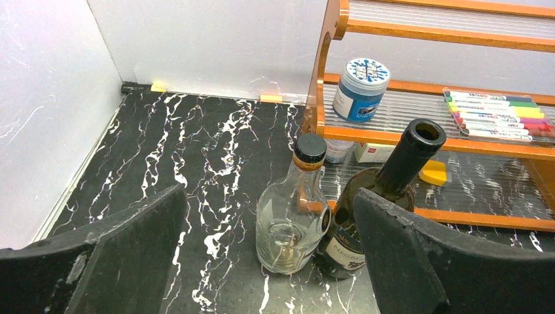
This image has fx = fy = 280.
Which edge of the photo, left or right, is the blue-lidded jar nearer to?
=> right
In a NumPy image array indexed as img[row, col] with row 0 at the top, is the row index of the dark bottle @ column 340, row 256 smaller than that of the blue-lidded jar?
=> no
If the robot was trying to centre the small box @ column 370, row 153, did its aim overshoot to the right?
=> no
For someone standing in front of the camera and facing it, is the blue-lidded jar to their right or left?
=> left
